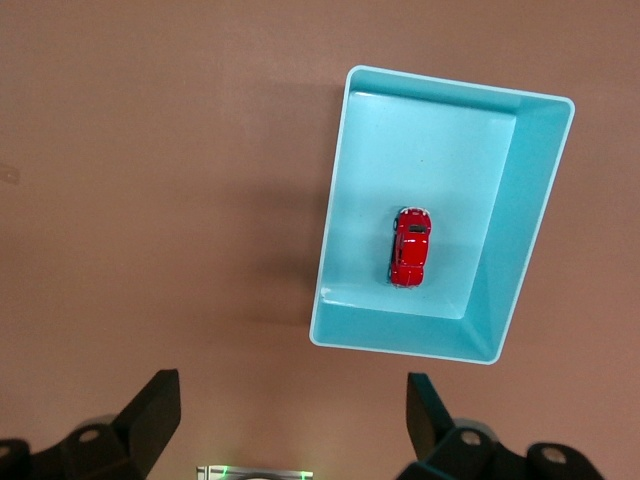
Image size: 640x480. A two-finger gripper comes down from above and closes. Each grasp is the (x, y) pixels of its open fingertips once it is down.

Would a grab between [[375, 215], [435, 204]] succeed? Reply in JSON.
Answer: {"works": false, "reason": "slips"}

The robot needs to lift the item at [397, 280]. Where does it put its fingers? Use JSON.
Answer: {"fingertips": [[386, 244], [429, 247]]}

